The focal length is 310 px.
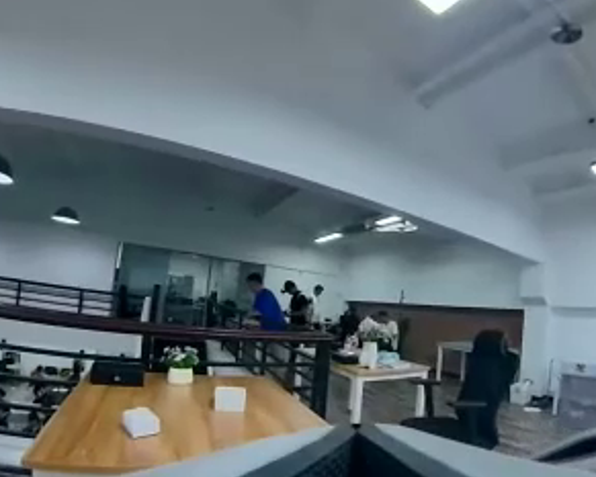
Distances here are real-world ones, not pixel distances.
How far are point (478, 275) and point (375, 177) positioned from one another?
11.449ft

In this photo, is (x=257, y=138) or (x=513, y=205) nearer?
(x=257, y=138)

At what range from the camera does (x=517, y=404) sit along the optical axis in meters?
3.349

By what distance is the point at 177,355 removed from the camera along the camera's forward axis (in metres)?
1.486

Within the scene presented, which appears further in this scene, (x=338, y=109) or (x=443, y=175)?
(x=443, y=175)

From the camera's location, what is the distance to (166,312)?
20.107 feet

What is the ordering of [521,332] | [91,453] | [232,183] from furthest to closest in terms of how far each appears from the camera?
1. [232,183]
2. [521,332]
3. [91,453]

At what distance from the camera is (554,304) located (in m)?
3.496

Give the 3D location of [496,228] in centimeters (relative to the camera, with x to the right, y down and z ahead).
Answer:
(239.1, -17.7, 329.2)

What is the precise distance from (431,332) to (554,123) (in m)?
4.233

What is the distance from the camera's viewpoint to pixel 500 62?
7.062 feet

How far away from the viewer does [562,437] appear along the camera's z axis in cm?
214.8

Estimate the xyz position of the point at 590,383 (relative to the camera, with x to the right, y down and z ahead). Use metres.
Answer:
(3.599, 1.765, 2.534)

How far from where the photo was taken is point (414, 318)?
5850 mm

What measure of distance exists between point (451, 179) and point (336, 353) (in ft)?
7.183

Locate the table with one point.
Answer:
[173, 426]

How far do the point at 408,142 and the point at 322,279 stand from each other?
3.590 metres

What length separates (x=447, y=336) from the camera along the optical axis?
5.138 meters
